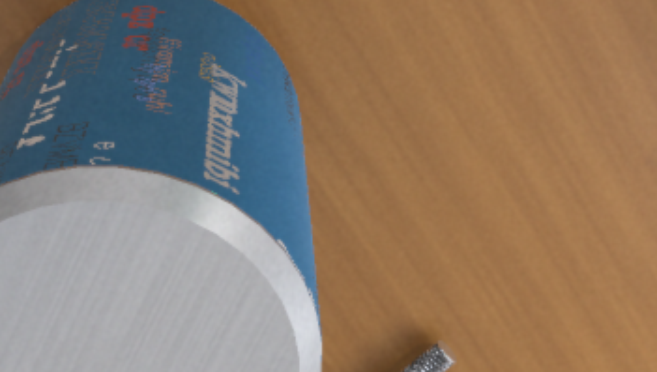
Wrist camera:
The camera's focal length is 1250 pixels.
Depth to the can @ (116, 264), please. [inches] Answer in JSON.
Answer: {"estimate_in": 8.0}
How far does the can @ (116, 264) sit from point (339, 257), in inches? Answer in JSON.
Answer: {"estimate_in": 5.2}
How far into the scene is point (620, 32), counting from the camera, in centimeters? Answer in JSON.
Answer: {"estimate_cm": 30.7}
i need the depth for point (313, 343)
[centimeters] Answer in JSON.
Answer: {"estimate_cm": 21.4}
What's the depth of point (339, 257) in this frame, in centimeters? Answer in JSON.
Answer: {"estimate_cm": 33.0}
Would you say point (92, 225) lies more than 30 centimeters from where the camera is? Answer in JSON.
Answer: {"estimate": false}
